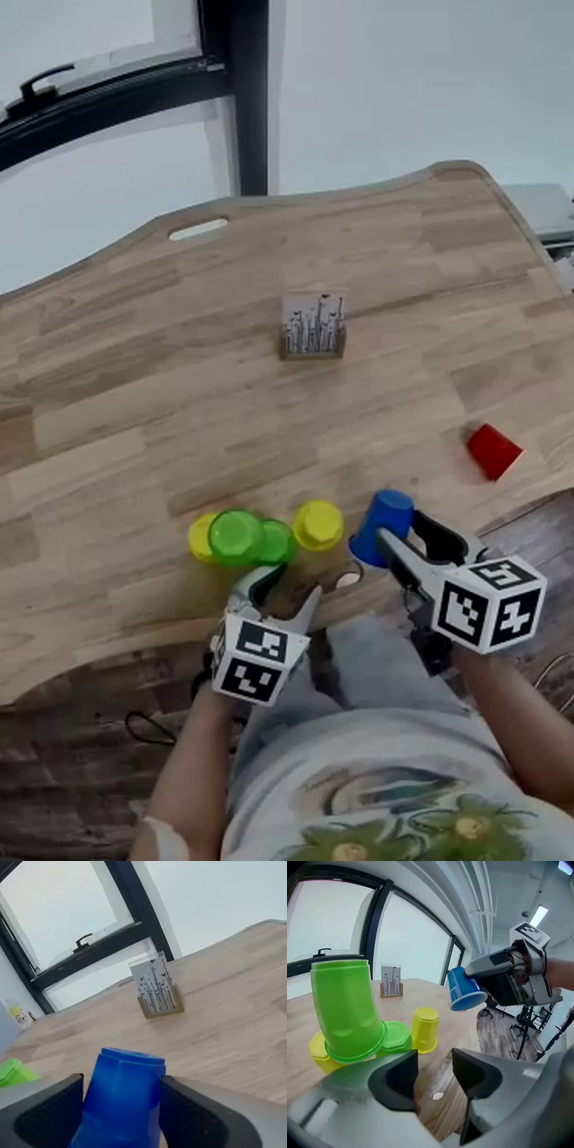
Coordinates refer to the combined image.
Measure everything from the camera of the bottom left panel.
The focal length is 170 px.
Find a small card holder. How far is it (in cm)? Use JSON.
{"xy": [157, 988], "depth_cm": 39.4}
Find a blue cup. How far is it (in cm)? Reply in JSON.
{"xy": [119, 1108], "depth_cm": 8.5}
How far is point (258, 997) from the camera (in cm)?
28.8
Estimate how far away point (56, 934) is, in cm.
104.8
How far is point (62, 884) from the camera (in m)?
0.902
